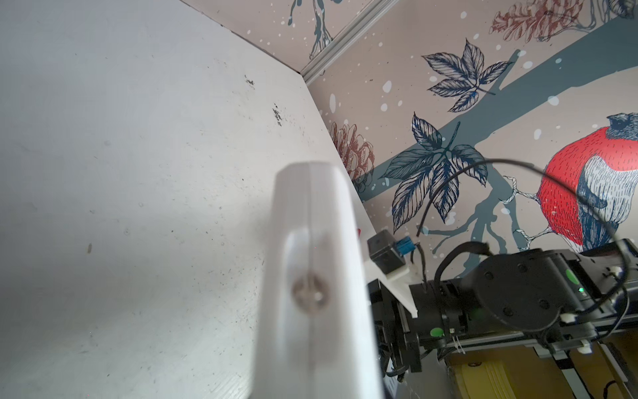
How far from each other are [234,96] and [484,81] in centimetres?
65.6

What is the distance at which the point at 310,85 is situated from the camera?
0.890 meters

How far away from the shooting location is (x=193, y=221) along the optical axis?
276 millimetres

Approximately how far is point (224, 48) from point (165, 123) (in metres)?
0.291

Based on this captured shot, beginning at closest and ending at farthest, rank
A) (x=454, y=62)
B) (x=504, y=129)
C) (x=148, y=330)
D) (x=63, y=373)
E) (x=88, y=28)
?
(x=63, y=373) → (x=148, y=330) → (x=88, y=28) → (x=504, y=129) → (x=454, y=62)

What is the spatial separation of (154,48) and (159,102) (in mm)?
101

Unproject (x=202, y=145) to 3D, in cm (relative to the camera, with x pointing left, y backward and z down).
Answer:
(17.3, -33.7, -6.9)

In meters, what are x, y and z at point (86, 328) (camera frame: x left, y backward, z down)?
(0.180, -0.174, 0.097)

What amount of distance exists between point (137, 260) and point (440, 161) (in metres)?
0.746

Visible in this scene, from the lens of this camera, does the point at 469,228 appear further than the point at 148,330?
Yes

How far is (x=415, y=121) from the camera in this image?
714 millimetres

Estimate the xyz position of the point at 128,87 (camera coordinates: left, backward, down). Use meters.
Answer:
(0.240, -0.283, -0.127)

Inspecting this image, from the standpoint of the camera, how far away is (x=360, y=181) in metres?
0.835

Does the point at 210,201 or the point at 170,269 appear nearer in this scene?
the point at 170,269

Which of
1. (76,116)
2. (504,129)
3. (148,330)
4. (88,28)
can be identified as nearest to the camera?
(148,330)

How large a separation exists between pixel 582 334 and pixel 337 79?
32.67 inches

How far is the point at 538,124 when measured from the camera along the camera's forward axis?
1.872ft

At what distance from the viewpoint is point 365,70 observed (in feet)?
2.546

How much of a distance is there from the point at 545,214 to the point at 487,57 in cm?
42.0

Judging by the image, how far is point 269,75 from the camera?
62.0 cm

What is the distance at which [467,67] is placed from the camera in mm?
631

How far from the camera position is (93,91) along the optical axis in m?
0.249
